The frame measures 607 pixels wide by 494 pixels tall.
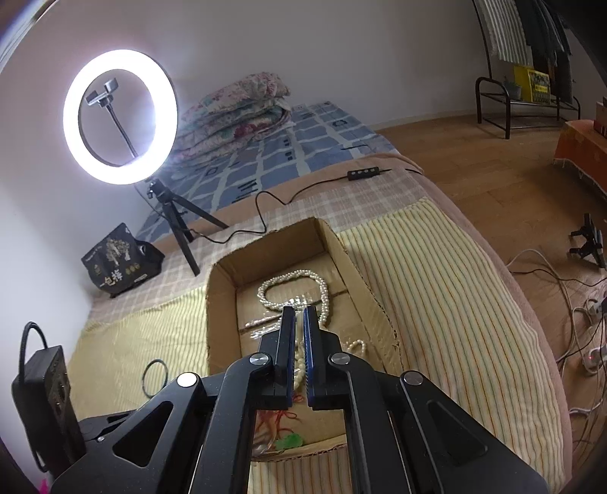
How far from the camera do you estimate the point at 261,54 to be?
3.428 feet

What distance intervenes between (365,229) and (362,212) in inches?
1.89

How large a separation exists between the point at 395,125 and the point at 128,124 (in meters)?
1.686

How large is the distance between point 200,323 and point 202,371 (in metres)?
0.085

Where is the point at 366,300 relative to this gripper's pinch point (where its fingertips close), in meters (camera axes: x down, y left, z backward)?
(0.011, -0.066, -0.093)

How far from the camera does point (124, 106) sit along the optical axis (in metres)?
0.242

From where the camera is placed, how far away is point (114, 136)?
278 millimetres

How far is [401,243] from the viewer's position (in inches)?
11.93

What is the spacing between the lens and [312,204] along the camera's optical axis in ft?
1.478

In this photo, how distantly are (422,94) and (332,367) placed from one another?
1.894 m

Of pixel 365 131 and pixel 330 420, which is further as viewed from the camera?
pixel 365 131

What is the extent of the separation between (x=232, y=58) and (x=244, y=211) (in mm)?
1251

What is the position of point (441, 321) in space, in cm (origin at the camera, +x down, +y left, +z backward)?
(7.5, -15.5, -21.2)

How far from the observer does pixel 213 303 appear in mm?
278

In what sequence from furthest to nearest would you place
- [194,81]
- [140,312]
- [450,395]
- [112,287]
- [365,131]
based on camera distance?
1. [194,81]
2. [365,131]
3. [112,287]
4. [140,312]
5. [450,395]

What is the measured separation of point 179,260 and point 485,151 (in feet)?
4.922

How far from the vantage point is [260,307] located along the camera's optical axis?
31.1 cm

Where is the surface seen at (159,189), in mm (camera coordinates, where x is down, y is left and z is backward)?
(-123, 269, -383)

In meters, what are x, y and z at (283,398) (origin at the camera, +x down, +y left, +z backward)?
(0.048, 0.005, -0.066)

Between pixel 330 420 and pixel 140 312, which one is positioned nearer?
pixel 330 420

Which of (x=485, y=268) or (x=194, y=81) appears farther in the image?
(x=194, y=81)

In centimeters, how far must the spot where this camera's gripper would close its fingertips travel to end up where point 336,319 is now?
14.8

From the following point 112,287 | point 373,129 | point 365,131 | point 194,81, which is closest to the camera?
point 112,287

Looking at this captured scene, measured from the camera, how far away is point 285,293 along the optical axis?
312mm

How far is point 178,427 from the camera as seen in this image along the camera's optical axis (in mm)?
43

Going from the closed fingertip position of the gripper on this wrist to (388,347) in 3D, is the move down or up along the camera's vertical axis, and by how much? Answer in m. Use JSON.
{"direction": "down", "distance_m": 0.049}

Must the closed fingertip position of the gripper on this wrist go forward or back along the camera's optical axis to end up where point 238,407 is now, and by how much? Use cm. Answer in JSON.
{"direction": "back", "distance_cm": 7.6}
